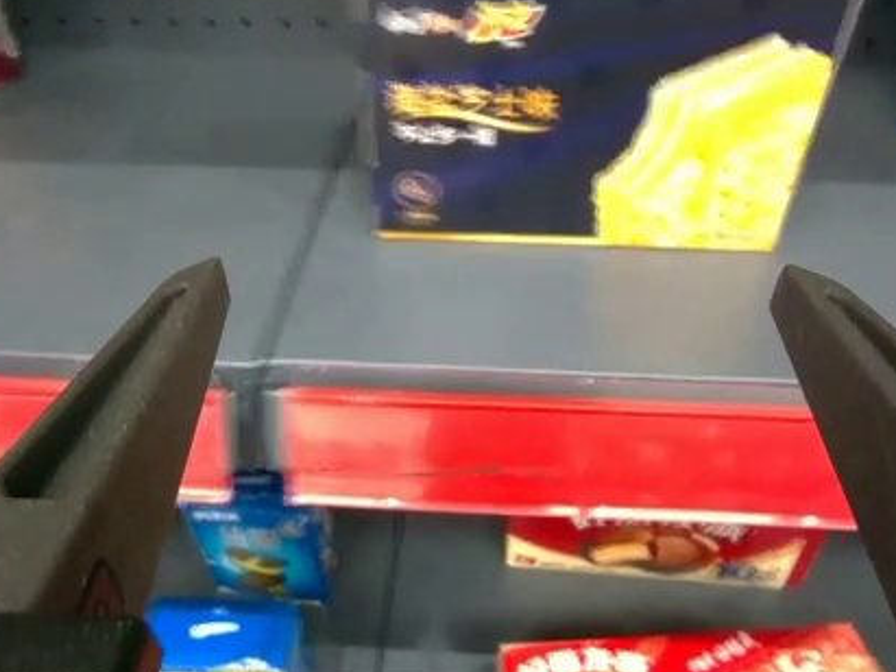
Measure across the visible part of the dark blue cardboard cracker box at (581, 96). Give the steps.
True size ≈ 16.9 cm
Endpoints: (364, 95), (824, 99)
Apparent size = √((824 − 364)² + (99 − 95)²) = 460 px
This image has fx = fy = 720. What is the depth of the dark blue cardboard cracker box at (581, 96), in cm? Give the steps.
Depth = focal length × true size ÷ apparent size = 720 × 16.9 ÷ 460 = 26.5 cm
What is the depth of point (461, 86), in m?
0.27
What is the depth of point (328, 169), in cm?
35.3
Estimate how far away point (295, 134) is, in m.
0.38
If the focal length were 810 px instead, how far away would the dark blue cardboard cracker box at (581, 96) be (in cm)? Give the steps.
Depth = focal length × true size ÷ apparent size = 810 × 16.9 ÷ 460 = 29.8 cm
